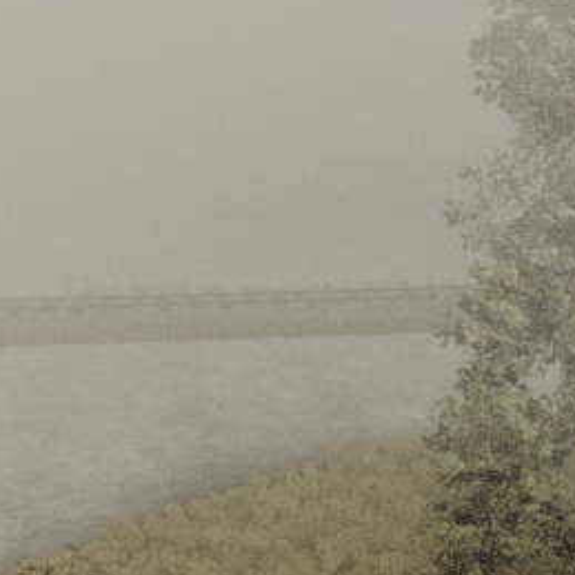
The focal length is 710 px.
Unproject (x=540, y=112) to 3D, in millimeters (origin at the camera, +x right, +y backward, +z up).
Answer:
(4612, -13662, 3282)

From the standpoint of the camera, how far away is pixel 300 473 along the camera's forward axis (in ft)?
67.8

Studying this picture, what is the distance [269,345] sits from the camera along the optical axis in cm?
3172

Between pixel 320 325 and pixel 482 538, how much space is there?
18997 millimetres

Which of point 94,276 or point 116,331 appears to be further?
point 94,276

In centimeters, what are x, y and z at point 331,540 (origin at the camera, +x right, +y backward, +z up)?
(90, -1673, -577)

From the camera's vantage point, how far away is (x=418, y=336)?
3382cm

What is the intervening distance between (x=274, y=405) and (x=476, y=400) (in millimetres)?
10572

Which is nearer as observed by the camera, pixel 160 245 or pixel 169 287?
pixel 169 287

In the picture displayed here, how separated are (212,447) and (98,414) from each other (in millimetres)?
4657

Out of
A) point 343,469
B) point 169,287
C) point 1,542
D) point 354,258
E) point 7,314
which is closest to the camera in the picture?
point 1,542

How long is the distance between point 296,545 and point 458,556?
3.82m

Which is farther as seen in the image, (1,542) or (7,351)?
(7,351)

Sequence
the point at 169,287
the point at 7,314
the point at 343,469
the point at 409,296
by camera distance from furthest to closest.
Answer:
the point at 169,287 > the point at 409,296 > the point at 7,314 > the point at 343,469

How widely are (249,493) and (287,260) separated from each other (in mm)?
30613

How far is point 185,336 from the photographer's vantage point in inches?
1248

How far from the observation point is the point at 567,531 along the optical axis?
13.8 m

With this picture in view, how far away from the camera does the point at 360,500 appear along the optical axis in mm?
18793
